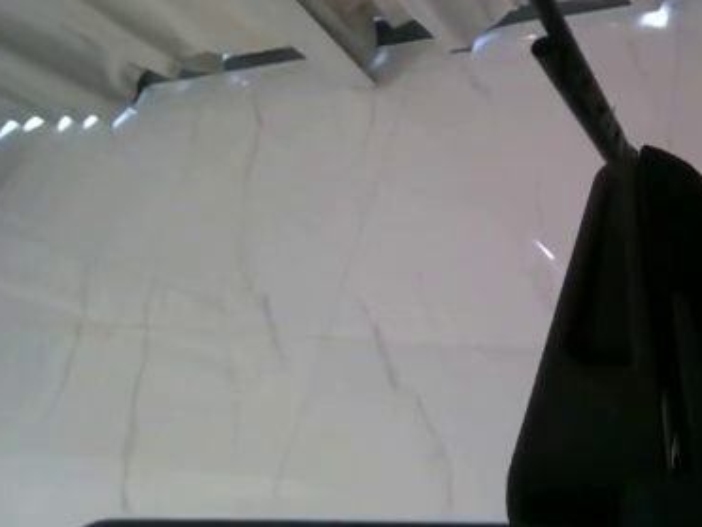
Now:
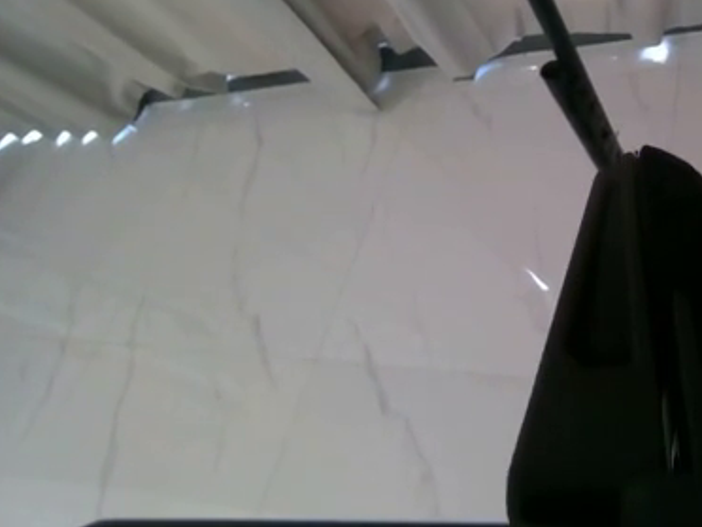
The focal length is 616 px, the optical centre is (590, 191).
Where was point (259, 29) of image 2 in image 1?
[251, 7]
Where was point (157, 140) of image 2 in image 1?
[156, 122]
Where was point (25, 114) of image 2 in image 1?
[26, 101]
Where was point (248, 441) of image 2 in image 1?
[262, 418]
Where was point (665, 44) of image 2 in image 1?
[664, 9]
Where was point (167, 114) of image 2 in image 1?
[164, 95]
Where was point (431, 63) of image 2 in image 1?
[427, 35]
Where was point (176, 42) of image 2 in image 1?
[169, 22]
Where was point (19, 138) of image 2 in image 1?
[21, 125]
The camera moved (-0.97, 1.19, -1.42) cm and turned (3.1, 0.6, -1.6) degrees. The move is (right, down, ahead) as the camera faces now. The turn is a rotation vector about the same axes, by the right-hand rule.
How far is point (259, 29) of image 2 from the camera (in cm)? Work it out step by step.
In image 1: (251, 7)
Lens distortion: small
Corrected for the turn = (251, 7) rotated by (-3.1, -0.6, 1.6) degrees = (252, 32)
Disparity in x = 252 − 259 = -7 px, too small to triangulate
Depth ≈ 161.9 cm
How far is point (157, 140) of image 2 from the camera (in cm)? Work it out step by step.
In image 1: (156, 122)
Lens distortion: small
Corrected for the turn = (156, 122) rotated by (-3.1, -0.6, 1.6) degrees = (150, 143)
Disparity in x = 150 − 157 = -7 px, too small to triangulate
Depth ≈ 213.7 cm
